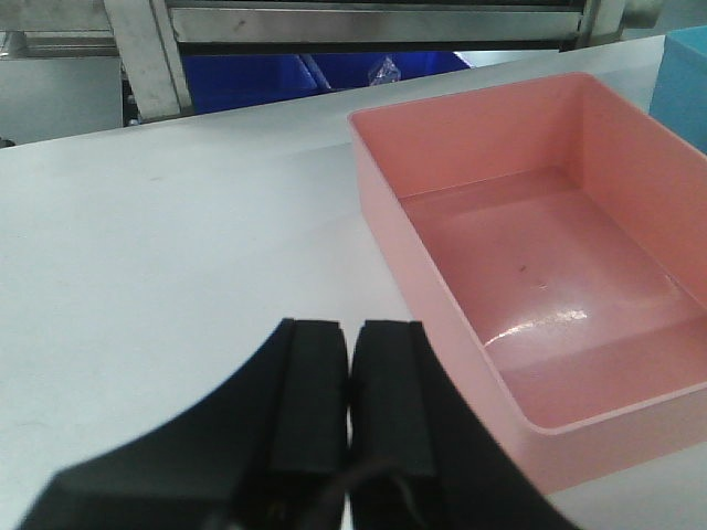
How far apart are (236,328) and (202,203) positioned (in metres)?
0.153

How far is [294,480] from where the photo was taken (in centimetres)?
7.4

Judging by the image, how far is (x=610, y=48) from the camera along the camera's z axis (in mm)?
726

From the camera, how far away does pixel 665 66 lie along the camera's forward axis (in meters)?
0.543

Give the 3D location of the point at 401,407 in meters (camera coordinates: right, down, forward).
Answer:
(0.009, 0.026, 0.084)

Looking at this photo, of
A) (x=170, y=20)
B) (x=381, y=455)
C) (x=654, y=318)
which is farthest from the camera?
(x=170, y=20)

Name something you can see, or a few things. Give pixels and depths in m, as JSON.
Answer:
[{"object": "white table", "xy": [165, 242], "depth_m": 0.472}, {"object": "pink box", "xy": [541, 254], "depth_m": 0.450}]

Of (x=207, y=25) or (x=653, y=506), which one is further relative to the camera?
(x=207, y=25)

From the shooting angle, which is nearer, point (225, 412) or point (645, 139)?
point (225, 412)

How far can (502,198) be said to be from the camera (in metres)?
0.503

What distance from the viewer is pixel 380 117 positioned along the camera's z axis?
456 mm

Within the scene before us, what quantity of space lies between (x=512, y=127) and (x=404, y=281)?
0.648 feet

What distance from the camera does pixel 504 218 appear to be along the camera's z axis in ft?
1.589

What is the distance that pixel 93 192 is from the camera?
20.63 inches

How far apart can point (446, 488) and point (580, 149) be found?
0.497 meters

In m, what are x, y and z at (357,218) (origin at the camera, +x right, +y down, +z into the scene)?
(0.015, -0.020, 0.490)

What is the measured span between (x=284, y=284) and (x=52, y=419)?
181mm

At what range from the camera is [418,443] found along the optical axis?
0.248 feet
